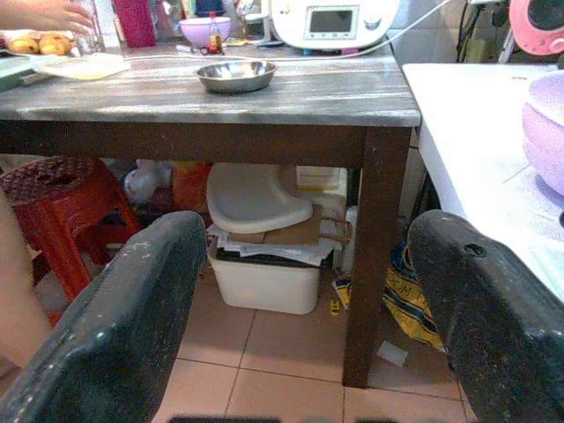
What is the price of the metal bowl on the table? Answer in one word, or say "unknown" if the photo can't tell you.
Unknown

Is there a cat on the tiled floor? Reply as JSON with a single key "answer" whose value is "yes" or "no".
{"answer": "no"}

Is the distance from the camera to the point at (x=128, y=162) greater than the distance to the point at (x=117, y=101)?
yes

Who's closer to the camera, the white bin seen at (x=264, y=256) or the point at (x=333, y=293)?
the white bin seen at (x=264, y=256)

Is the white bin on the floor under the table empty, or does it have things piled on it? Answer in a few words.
Things piled on it

